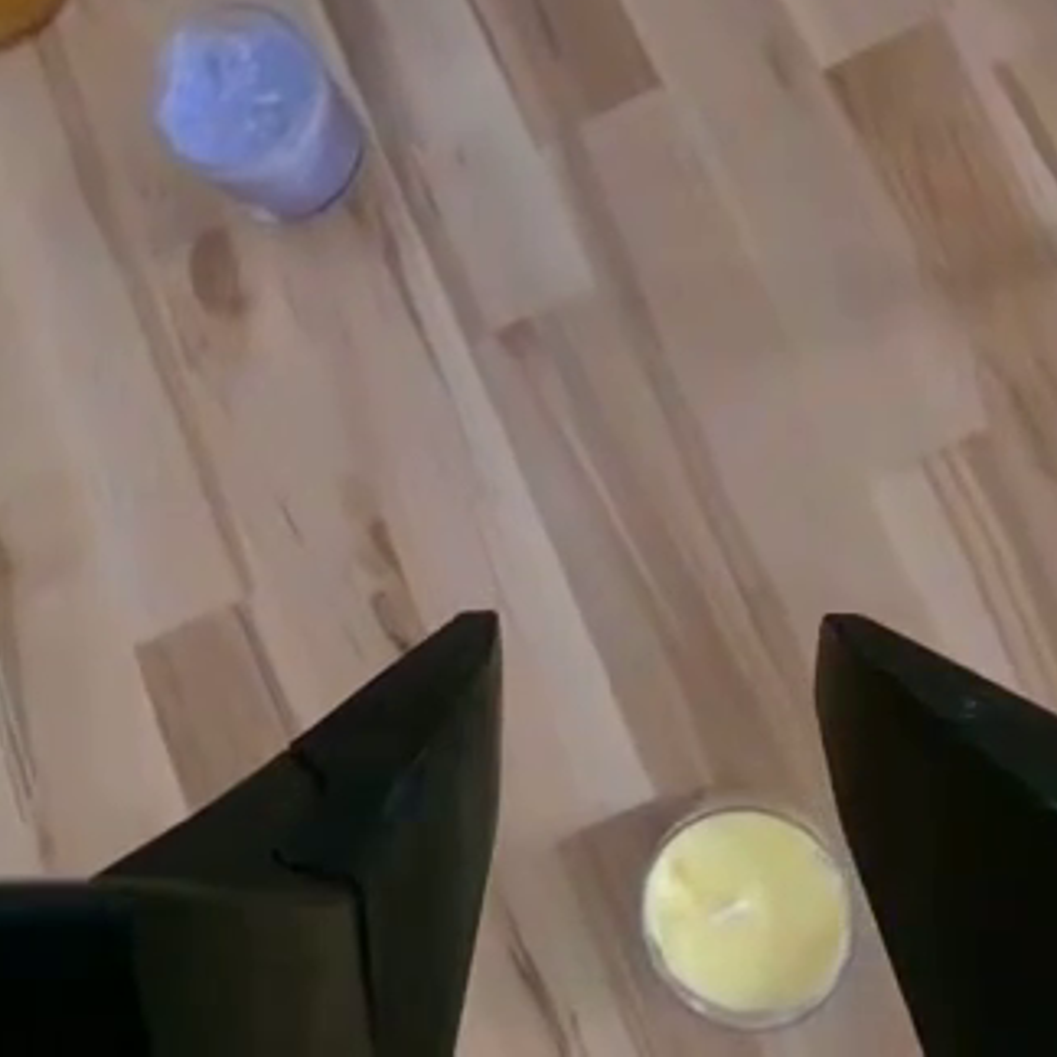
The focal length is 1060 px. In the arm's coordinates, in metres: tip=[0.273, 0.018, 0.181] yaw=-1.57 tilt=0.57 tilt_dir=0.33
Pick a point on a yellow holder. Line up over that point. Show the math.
Yellow holder: at (745, 918)
Going straight down, the gripper lands at: (759, 662)
Error right in the image ≈ -0.003 m
Error up in the image ≈ -0.062 m
Image right, in the arm's axes = (cos(yaw), sin(yaw)) = (cos(-1.57), sin(-1.57)) = (0.001, -1.000)
Image up, in the arm's axes = (-sin(yaw), cos(yaw)) = (1.000, 0.001)
Move = error right · image right + error up · image up = -0.003 · (0.001, -1.000) + (-0.062) · (1.000, 0.001) = (-0.062, 0.003) m
Goal = tip + move = (0.273, 0.018) + (-0.062, 0.003) = (0.211, 0.021) m
Length of the move = √((-0.062)² + 0.003²) = 0.062 m
Lined up before moving (within 0.02 m)? 0.062 ≥ 0.02, so no
